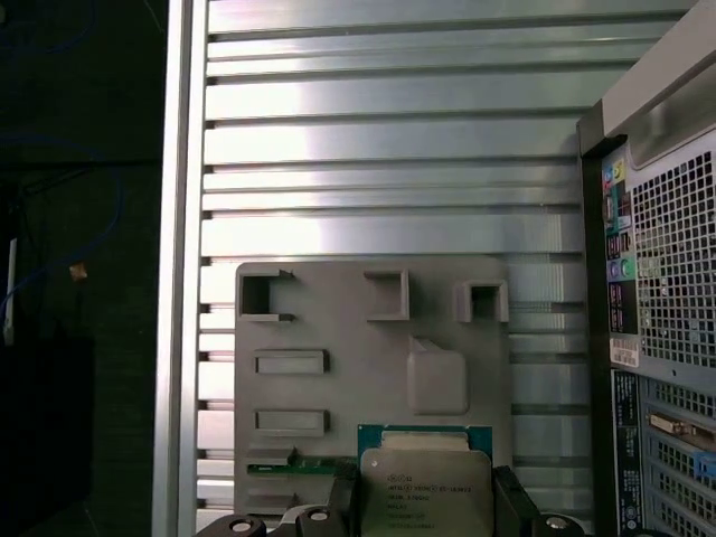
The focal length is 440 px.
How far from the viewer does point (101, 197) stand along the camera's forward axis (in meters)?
1.259

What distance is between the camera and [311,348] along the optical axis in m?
0.352

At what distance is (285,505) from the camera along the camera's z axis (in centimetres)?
33.2

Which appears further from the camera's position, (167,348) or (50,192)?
(50,192)

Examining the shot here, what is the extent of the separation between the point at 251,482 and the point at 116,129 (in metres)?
1.260

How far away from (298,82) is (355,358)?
238mm

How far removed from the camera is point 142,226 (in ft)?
4.084

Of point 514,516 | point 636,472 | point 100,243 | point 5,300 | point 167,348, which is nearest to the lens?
point 514,516

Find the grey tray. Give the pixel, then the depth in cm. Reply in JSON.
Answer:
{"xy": [336, 324], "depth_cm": 35.3}

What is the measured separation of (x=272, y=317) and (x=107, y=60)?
4.477ft

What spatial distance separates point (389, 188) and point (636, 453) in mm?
270

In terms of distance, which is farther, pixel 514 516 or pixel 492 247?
pixel 492 247

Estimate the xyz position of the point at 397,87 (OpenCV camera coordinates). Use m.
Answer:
(0.033, -0.156, 0.369)

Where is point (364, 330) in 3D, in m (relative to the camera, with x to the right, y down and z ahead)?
(0.005, 0.045, 0.350)

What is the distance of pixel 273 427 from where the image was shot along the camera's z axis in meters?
0.341

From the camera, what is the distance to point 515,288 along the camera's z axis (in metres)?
0.350

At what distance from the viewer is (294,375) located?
0.352 metres

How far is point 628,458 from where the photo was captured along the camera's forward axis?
0.317 meters
